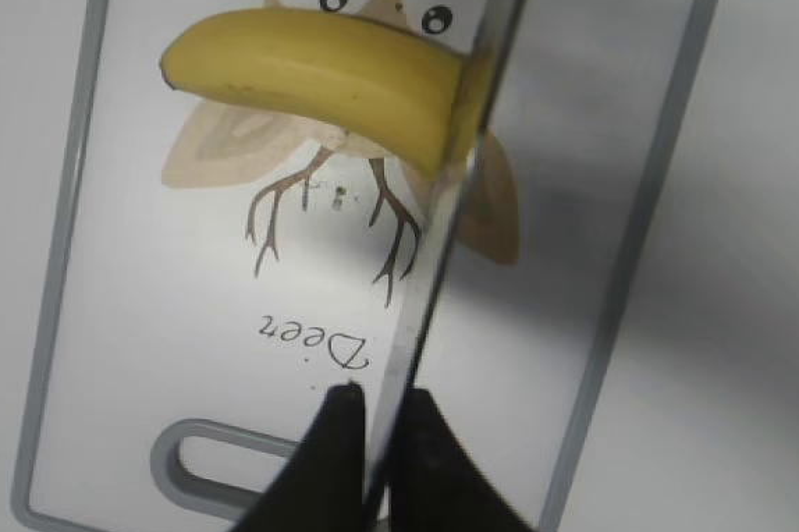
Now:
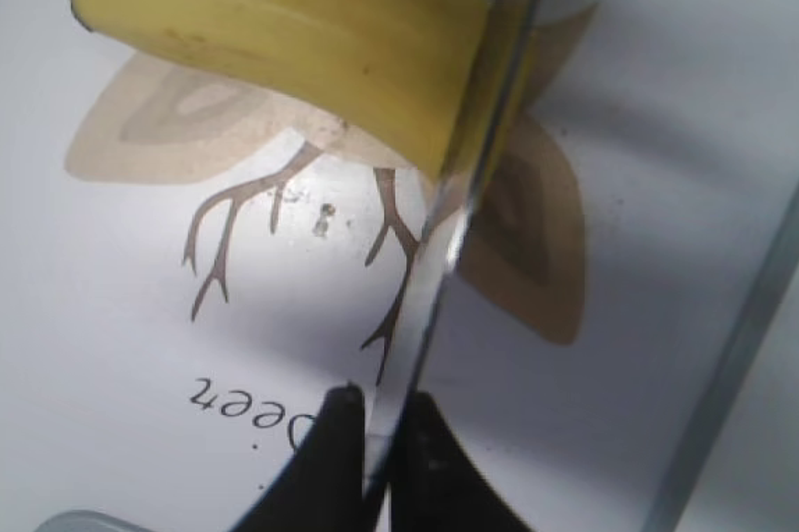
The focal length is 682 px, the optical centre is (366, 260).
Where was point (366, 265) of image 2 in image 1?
[370, 226]
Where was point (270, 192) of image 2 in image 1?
[301, 183]
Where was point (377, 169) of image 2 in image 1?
[371, 159]
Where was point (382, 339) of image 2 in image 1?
[386, 276]
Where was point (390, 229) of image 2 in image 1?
[384, 199]
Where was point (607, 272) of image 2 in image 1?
[534, 213]
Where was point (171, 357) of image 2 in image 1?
[244, 303]
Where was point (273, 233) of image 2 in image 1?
[305, 210]
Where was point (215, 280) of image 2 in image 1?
[268, 247]
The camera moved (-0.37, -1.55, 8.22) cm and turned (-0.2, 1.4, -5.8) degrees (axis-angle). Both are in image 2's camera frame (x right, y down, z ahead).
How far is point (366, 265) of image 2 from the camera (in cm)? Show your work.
Match in image 1: (370, 226)
Lens distortion: small
With the camera's turn undone = (370, 226) rotated by (0.2, -1.4, 5.8) degrees = (357, 223)
Shift in y = 223 - 265 = -42 px
Pixels from centre = 223 - 260 = -37 px
Depth = (focal length * move down - pixels from centre * move ahead) / shift = (682 * (-1.55) - (-37) * 8.22) / (-42) = (-1057.1 - (-304.14)) / (-42) = -752.96 / (-42) = 17.9 cm
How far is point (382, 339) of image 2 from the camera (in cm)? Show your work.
Match in image 1: (386, 276)
Lens distortion: small
With the camera's turn undone = (386, 276) rotated by (0.2, -1.4, 5.8) degrees = (368, 275)
Shift in y = 275 - 339 = -64 px
Pixels from centre = 275 - 260 = 15 px
Depth = (focal length * move down - pixels from centre * move ahead) / shift = (682 * (-1.55) - 15 * 8.22) / (-64) = (-1057.1 - 123.3) / (-64) = -1180.4 / (-64) = 18.4 cm
